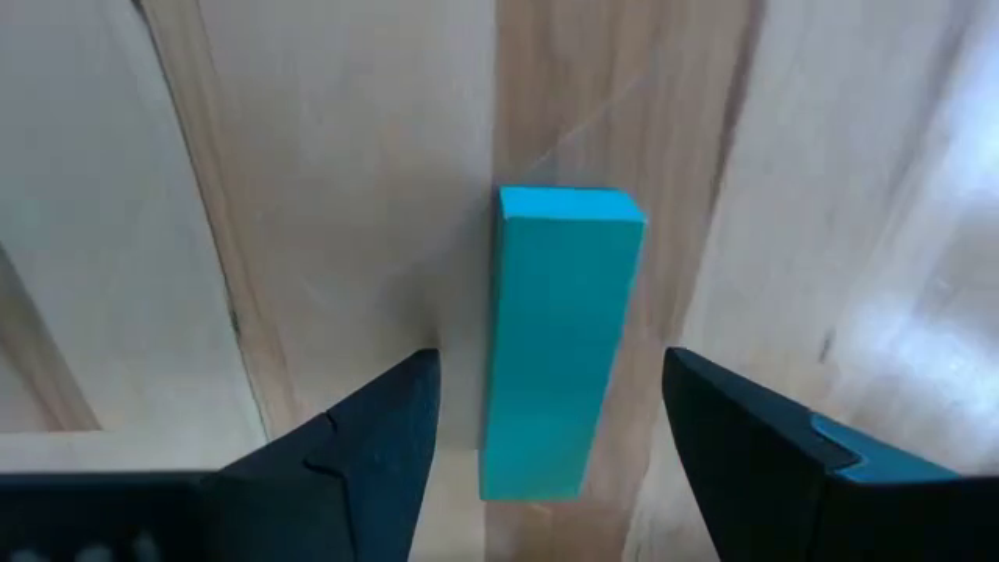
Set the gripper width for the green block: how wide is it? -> 0.9 inches
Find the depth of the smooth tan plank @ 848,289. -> Roughly 4.6 inches.
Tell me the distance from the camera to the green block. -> Depth: 3.3 inches.
